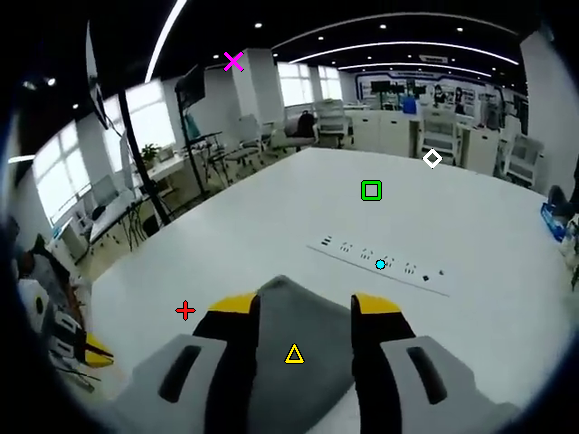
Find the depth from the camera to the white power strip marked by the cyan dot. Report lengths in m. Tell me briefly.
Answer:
Estimated at 0.297 metres.
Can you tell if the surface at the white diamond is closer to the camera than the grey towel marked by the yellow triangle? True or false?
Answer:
False.
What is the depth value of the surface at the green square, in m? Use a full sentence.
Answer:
The surface at the green square sits about 0.516 metres away.
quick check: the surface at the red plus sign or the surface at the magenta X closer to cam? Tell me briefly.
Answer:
That's the surface at the red plus sign.
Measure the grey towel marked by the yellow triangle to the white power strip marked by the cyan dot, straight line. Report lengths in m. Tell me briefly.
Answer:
Around 0.199 metres.
